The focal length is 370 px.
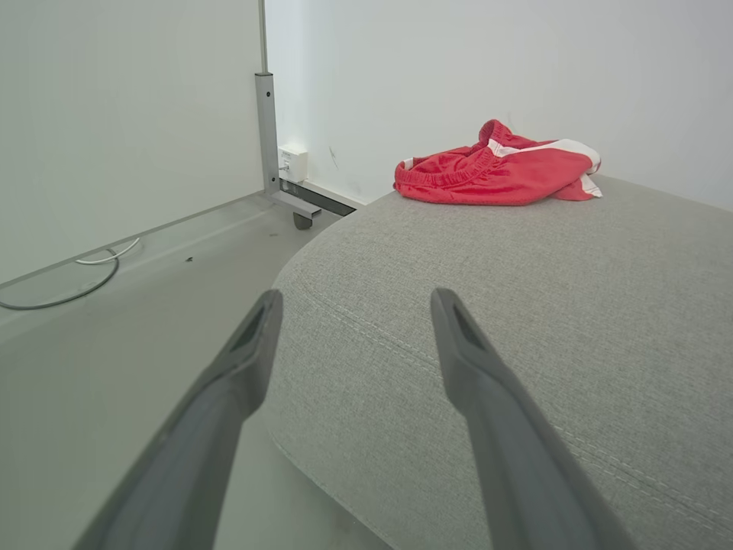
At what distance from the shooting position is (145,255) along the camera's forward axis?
2.937 feet

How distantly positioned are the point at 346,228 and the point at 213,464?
34.2 centimetres

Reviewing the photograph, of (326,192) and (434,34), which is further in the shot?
(326,192)

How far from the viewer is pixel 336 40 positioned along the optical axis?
922 millimetres

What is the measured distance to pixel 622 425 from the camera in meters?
0.219

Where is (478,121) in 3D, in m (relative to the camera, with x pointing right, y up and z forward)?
(0.236, 0.324, 0.802)

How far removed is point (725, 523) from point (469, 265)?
22.5 cm

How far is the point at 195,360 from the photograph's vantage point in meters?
0.622

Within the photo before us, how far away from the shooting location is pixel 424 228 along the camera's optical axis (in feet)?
1.240

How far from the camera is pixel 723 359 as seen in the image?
0.814ft

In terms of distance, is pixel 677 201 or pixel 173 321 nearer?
pixel 677 201

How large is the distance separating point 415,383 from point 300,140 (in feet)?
3.287

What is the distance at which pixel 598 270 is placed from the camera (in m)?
0.319

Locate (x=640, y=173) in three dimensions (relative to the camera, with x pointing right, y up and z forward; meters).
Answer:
(0.490, 0.181, 0.673)

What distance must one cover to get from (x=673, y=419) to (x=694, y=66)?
2.099 feet

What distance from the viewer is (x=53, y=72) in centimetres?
59.4

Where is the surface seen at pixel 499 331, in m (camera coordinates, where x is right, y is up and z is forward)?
(0.098, -0.041, 0.275)

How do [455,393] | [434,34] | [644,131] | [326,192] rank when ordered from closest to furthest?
[455,393], [644,131], [434,34], [326,192]

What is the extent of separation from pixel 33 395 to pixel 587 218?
2.595ft

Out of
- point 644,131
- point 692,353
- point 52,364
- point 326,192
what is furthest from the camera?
point 326,192

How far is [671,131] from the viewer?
2.057 ft

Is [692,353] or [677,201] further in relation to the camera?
[677,201]

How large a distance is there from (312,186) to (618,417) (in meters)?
1.035
